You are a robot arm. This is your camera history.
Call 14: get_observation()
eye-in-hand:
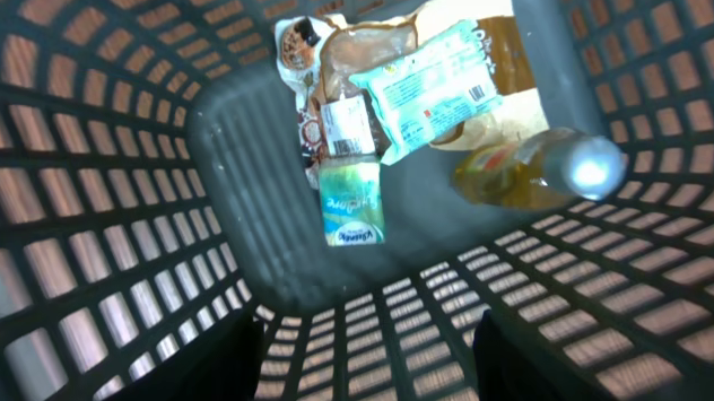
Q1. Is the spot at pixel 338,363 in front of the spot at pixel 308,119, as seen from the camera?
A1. yep

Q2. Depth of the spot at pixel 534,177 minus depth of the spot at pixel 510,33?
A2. -12.4 centimeters

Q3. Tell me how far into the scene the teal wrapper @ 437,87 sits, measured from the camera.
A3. 29.3 centimeters

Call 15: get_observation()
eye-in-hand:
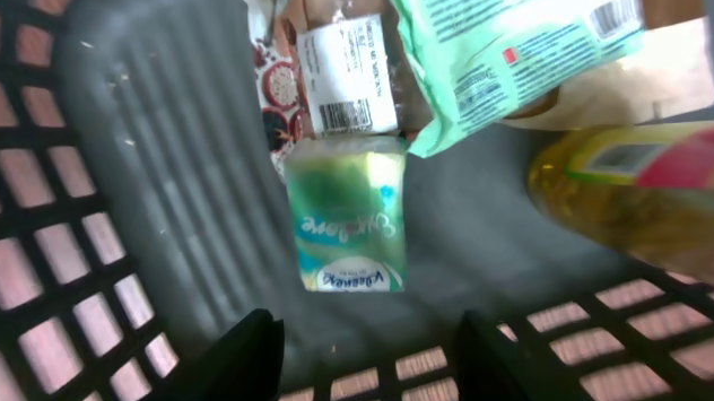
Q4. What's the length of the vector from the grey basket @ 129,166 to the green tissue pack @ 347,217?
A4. 12.8 centimeters

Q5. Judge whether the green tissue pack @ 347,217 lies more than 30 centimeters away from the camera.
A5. nope

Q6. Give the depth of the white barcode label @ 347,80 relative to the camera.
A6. 15.5 centimeters

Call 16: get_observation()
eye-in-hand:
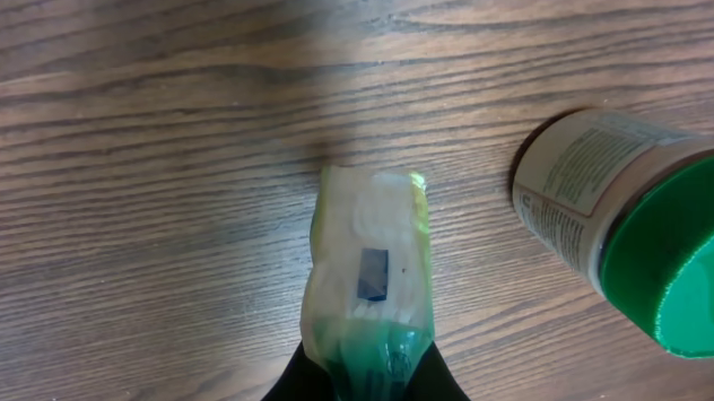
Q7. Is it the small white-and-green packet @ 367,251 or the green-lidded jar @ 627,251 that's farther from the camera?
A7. the green-lidded jar

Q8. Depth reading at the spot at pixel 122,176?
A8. 14.8 centimeters

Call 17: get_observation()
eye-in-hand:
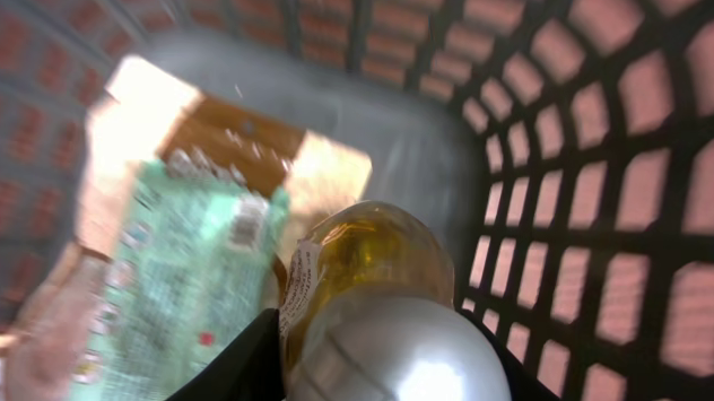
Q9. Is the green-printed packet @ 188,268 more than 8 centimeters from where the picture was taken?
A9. yep

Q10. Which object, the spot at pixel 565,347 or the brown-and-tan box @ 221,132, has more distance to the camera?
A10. the brown-and-tan box @ 221,132

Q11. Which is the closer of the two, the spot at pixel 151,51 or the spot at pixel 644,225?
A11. the spot at pixel 644,225

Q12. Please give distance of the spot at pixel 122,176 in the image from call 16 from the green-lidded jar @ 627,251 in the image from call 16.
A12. 18.6 centimeters

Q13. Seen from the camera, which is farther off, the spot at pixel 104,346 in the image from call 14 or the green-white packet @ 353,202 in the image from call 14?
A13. the green-white packet @ 353,202 in the image from call 14

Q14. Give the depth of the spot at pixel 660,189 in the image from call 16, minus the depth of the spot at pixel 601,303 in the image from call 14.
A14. -8.4 centimeters

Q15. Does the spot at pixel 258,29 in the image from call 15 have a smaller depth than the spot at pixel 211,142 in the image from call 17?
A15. yep

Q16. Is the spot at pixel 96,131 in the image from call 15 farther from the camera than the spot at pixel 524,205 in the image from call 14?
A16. nope

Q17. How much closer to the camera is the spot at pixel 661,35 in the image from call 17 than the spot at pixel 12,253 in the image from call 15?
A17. 3.1 centimeters

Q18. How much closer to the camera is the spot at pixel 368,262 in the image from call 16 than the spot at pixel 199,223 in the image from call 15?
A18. 12.8 centimeters

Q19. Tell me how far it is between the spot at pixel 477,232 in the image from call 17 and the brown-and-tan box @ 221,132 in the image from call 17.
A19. 16.2 centimeters

